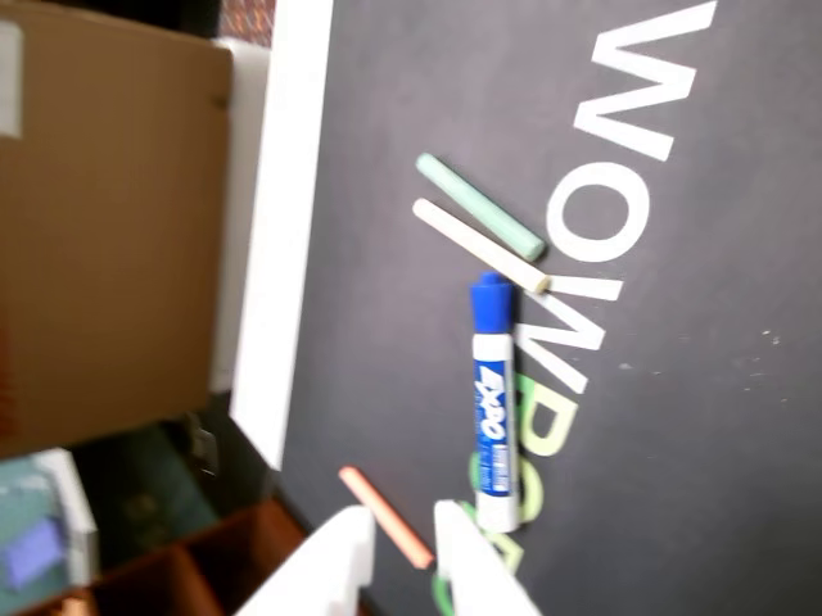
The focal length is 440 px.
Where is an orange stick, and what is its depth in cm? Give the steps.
Location: (394, 526)
Endpoints: (345, 467), (427, 565)
Size in pixels = sqrt((427 - 345)^2 + (565 - 467)^2) = 128 px
Physical size: about 8.1 cm
Depth = focal length * physical size / size in pixels = 440 * 8.1 / 128 = 27.8 cm
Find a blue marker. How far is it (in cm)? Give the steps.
Location: (492, 294)
Endpoints: (492, 272), (498, 531)
Size in pixels = sqrt((498 - 492)^2 + (531 - 272)^2) = 259 px
Physical size: about 12.0 cm
Depth = focal length * physical size / size in pixels = 440 * 12.0 / 259 = 20.4 cm
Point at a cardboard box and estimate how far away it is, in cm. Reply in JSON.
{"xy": [116, 118], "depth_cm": 38.0}
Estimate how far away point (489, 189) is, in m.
0.212
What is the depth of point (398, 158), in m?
0.251
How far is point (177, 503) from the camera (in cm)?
211.4
